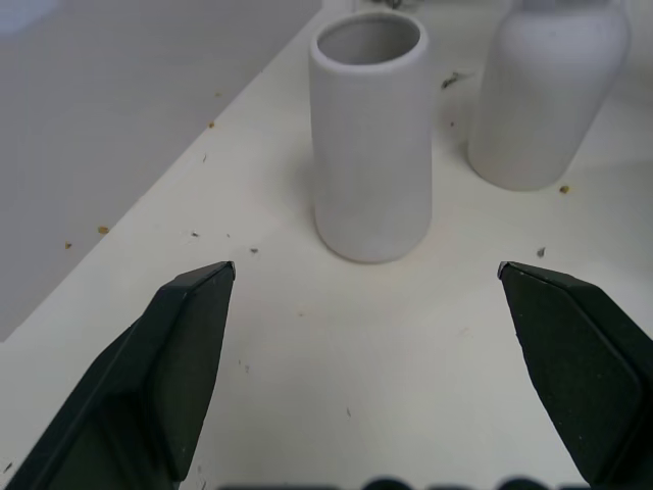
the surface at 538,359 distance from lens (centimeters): 9
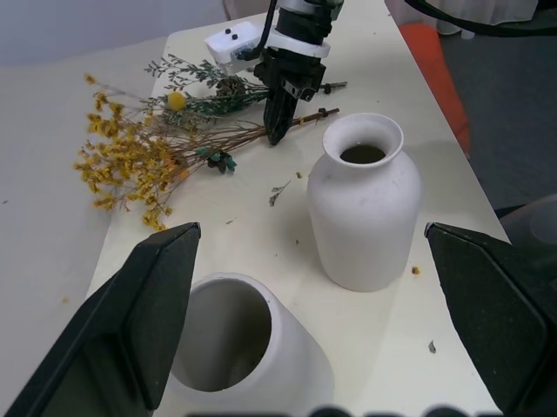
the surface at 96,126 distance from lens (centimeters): 37
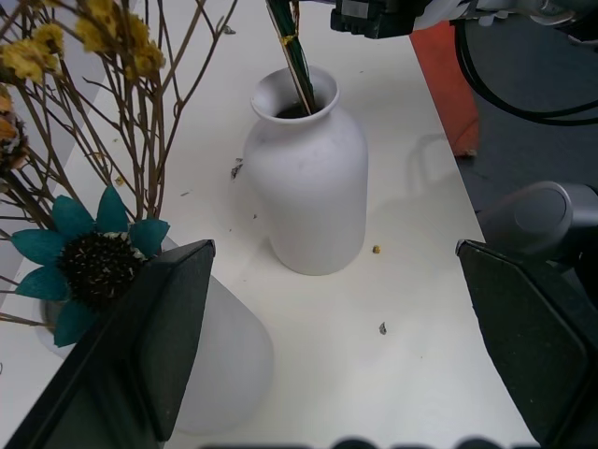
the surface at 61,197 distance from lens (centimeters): 10
